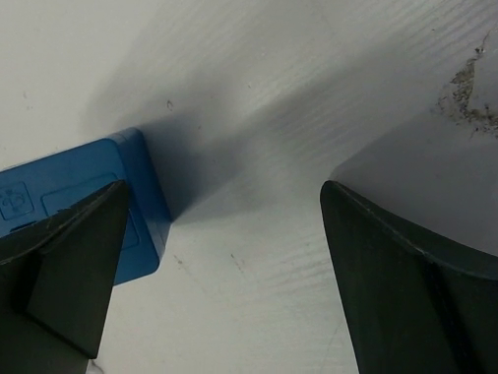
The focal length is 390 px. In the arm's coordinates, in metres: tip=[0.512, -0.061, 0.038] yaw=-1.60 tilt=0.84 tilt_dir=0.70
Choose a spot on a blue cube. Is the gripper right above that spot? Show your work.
Blue cube: at (25, 194)
Where the gripper would land: (258, 172)
Gap right in the picture ≈ -0.062 m
Gap up in the picture ≈ -0.002 m
Picture right, in the arm's axes = (cos(yaw), sin(yaw)) = (cos(-1.60), sin(-1.60)) = (-0.029, -1.000)
Picture up, in the arm's axes = (-sin(yaw), cos(yaw)) = (1.000, -0.029)
Move = gap right × picture right + gap up × picture up = -0.062 × (-0.029, -1.000) + (-0.002) × (1.000, -0.029) = (0.000, 0.062) m
Goal = tip + move = (0.512, -0.061) + (0.000, 0.062) = (0.512, 0.001) m
Length of the move = √(0.000² + 0.062²) = 0.062 m
Lined up (within 0.02 m)? 0.062 ≥ 0.02, so no
